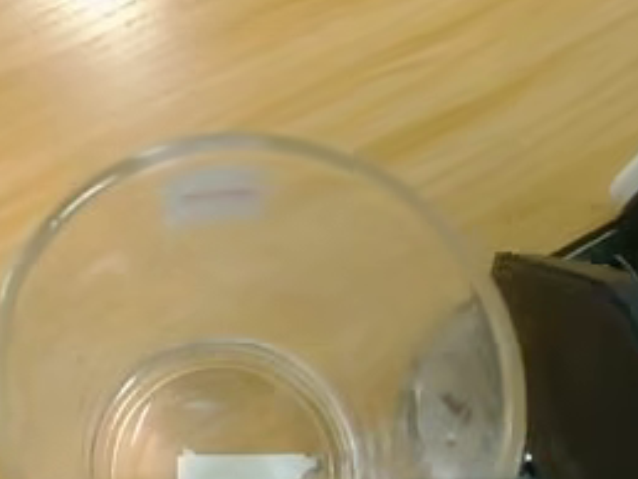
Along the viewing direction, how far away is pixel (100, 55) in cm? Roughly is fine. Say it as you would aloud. twenty-two centimetres
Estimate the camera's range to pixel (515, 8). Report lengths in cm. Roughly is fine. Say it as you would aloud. twenty-five centimetres
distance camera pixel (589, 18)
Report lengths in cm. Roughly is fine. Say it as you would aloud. twenty-six centimetres
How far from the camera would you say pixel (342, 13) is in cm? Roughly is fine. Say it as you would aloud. twenty-four centimetres
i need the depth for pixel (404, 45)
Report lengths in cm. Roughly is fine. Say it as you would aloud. twenty-four centimetres
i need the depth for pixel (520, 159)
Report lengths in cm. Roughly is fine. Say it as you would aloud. twenty-two centimetres
